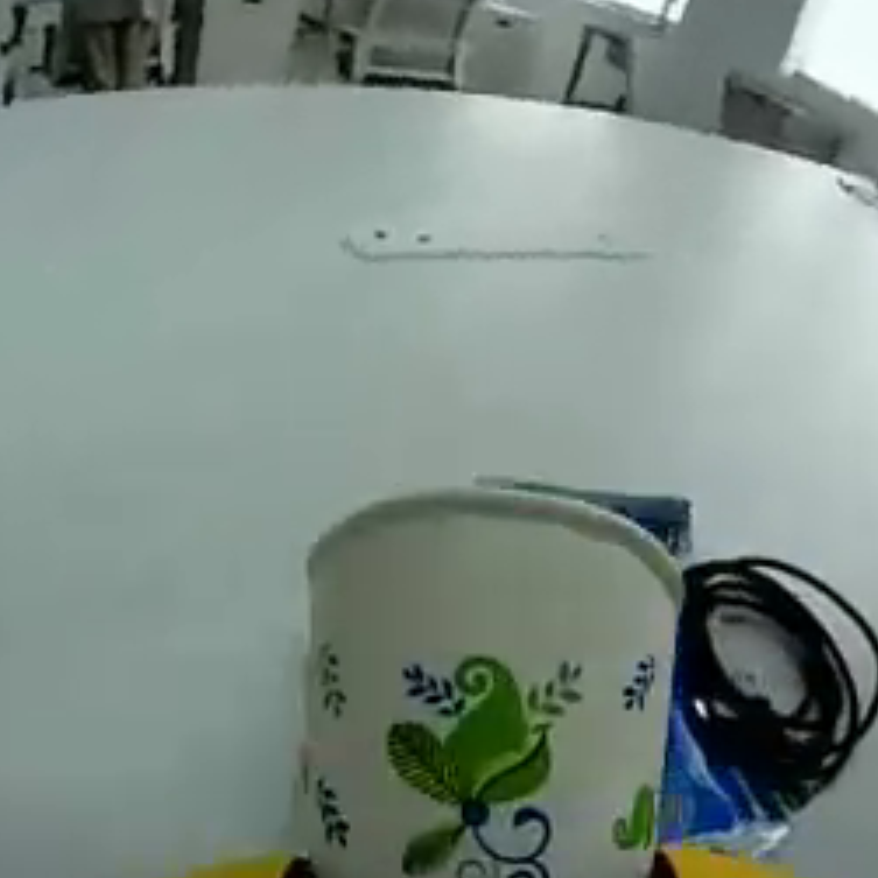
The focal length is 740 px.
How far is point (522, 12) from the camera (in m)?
2.923
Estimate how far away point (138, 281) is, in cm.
42.3
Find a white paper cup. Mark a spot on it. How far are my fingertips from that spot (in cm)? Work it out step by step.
Where the fingertips would meet: pixel (467, 822), depth ≈ 12.4 cm
White paper cup: pixel (494, 627), depth ≈ 9.9 cm
Forward = object depth − fingertip depth = 9.9 − 12.4 = -2.5 cm
Right of the fingertips ≈ 0.4 cm
Down from the fingertips ≈ -3.8 cm
Distance = √(forward² + right² + down²) = √((-2.5)² + 0.4² + (-3.8)²) = 4.6 cm
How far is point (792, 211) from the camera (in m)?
0.961
